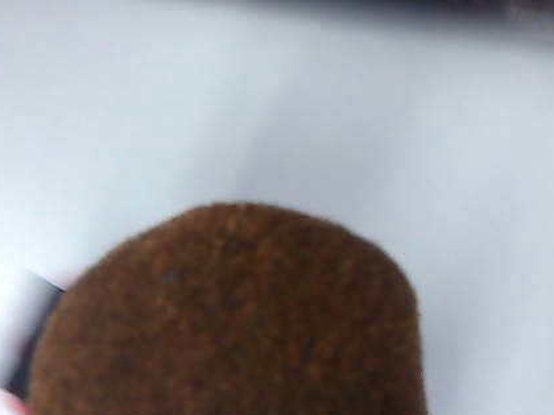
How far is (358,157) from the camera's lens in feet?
0.792

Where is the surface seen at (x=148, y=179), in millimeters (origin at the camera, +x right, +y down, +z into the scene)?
(-55, -12, 260)

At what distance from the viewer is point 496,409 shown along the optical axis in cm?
21.2

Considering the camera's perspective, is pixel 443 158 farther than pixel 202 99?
No

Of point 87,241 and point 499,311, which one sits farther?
point 87,241

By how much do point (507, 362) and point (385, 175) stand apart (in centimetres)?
8.3

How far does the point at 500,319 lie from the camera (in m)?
0.218

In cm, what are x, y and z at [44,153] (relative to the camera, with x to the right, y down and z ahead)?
(-10.4, -2.4, 27.5)

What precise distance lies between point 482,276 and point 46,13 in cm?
22.9

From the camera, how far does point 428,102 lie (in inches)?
9.41

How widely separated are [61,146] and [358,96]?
0.133m

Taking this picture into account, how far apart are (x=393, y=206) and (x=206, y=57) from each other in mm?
106

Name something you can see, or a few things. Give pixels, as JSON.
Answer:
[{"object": "brown fuzzy oval kiwi", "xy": [227, 370]}]

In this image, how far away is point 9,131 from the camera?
281 mm

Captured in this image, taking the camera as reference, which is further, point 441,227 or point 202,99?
point 202,99

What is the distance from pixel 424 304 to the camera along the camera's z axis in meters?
0.225

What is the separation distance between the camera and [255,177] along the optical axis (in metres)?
0.249

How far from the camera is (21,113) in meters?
0.281
